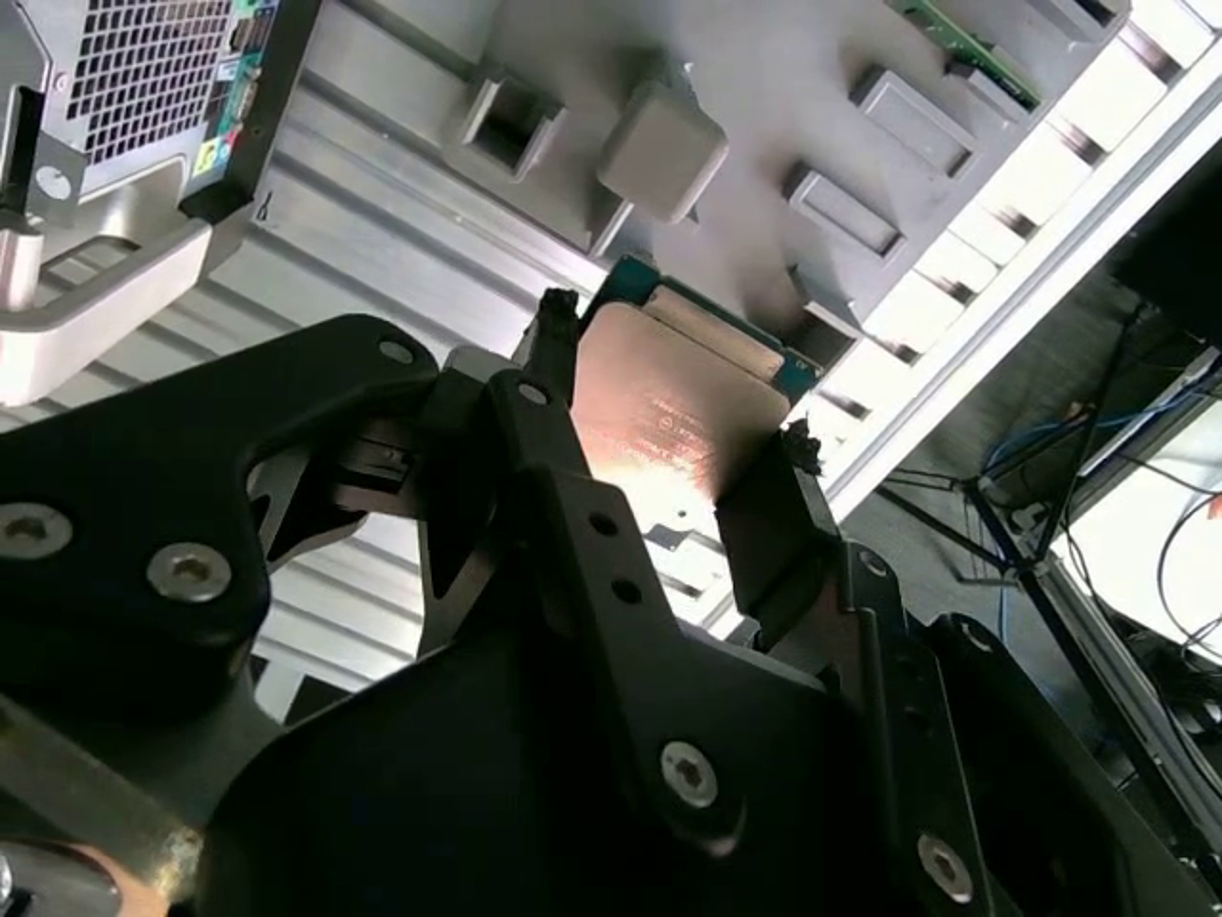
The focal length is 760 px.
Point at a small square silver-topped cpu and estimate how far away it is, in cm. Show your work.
Pixel: (663, 153)
Edges: (633, 203), (694, 101)
Apparent size = sqrt((694 - 633)^2 + (203 - 101)^2) = 119 px
Physical size ≈ 3.1 cm
Distance = focal length * physical size / apparent size = 760 * 3.1 / 119 = 19.8 cm
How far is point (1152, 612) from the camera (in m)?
1.467
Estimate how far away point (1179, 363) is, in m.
1.244
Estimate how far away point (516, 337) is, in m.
0.398
